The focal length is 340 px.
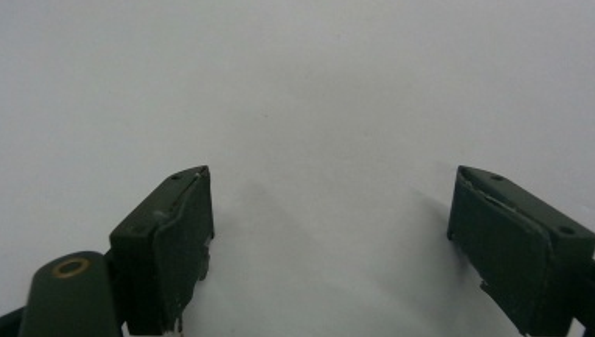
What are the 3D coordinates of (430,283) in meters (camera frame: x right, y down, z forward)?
(0.040, 0.034, 0.100)

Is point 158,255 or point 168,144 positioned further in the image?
point 168,144

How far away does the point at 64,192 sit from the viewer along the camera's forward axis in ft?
0.379

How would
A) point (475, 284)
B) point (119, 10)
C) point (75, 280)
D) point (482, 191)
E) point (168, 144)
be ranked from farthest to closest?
point (119, 10), point (168, 144), point (475, 284), point (482, 191), point (75, 280)

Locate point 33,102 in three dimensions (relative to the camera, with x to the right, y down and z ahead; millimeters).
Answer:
(-104, -26, 134)

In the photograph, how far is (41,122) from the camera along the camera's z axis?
0.129 m

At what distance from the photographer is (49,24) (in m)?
0.156

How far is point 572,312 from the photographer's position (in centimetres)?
6.1

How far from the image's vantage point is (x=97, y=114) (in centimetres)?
13.1

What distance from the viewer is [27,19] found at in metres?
0.158

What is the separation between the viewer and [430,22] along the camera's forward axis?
0.154 metres

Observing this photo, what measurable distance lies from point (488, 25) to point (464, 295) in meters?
0.122

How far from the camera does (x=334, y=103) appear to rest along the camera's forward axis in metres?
0.132

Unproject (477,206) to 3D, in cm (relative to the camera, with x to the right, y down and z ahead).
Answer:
(4.2, 0.9, 7.9)

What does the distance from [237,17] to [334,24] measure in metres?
0.045

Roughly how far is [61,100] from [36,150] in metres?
0.023

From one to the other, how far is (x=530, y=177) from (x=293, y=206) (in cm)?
8.2

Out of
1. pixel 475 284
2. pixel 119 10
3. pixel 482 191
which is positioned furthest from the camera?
pixel 119 10

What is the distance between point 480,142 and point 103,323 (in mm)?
124

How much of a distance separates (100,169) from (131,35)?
0.225 feet

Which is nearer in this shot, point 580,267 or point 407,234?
point 580,267

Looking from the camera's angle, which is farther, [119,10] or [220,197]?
[119,10]

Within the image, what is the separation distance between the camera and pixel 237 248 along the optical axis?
0.106 m
